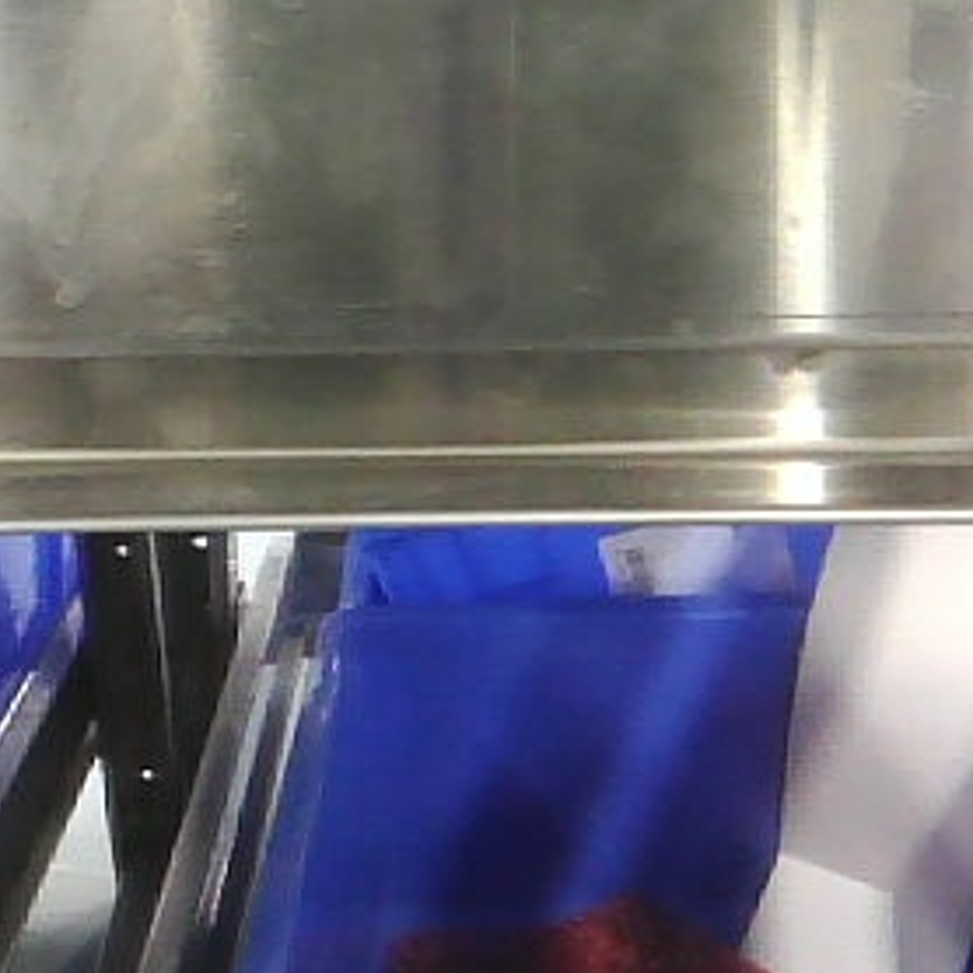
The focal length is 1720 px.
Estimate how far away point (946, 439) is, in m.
0.31
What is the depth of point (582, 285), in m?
0.27
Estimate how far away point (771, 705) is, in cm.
88.9
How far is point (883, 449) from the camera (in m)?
0.31
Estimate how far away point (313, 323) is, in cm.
27.6
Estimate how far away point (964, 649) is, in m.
0.83
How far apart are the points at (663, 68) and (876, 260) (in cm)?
4.6
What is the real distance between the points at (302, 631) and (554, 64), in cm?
117.9
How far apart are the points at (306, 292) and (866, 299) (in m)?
0.09
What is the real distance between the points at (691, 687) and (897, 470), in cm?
59.1
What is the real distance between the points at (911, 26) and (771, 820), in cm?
71.1
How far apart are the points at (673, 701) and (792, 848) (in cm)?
10.4
